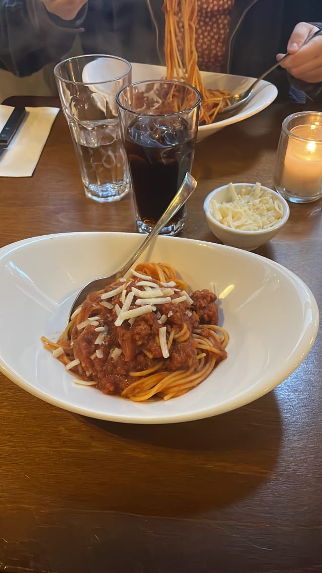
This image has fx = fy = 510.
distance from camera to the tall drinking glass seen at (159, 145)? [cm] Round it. 47cm
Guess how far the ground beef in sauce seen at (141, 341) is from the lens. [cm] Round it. 37cm
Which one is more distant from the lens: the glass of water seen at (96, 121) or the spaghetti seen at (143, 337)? the glass of water
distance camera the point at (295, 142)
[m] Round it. 0.54m
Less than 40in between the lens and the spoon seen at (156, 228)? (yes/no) yes
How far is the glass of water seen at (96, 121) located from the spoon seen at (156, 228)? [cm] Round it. 18cm
